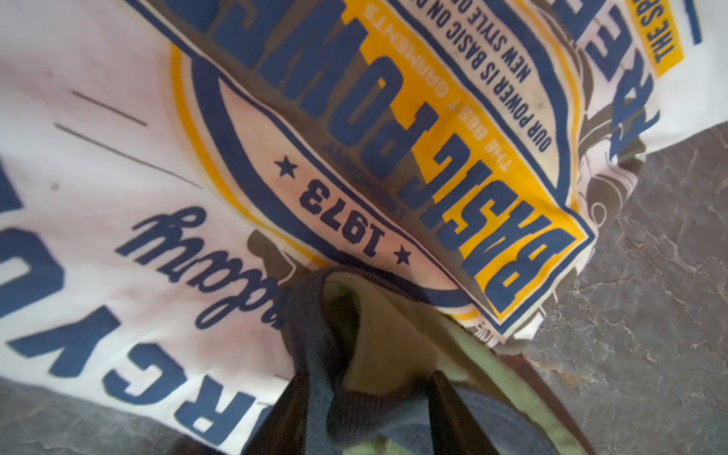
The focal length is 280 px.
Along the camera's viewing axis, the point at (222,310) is 3.8 in out.
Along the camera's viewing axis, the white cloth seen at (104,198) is 3.2 in out.
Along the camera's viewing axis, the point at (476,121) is 4.1 in out.
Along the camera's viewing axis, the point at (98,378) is 3.5 in out.
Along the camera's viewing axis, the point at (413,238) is 4.3 in out.
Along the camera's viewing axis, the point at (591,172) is 5.0 in out.
